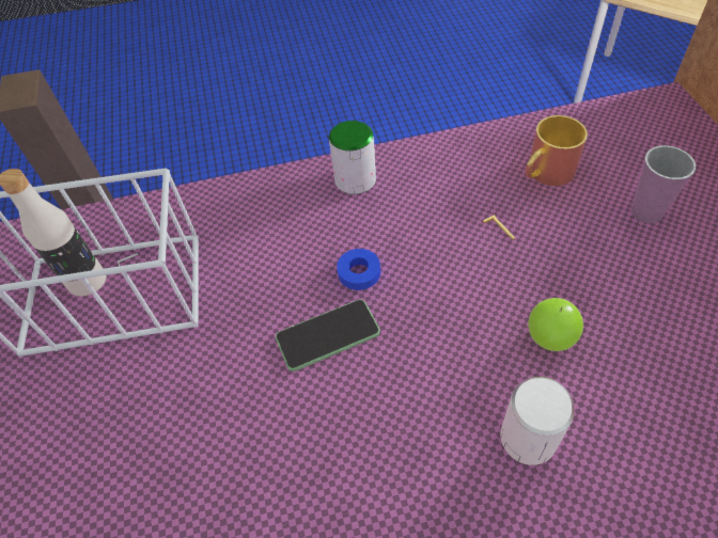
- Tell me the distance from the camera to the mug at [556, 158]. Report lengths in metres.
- 0.999 m
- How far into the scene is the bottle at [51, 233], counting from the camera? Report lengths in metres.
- 0.864 m
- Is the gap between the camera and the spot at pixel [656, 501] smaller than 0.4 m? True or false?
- false
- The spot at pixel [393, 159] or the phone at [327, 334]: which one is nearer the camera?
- the phone at [327, 334]
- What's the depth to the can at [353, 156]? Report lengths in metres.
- 0.991 m
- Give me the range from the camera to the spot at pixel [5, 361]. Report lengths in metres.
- 0.912 m
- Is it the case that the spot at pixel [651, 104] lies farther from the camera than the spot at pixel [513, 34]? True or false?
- false
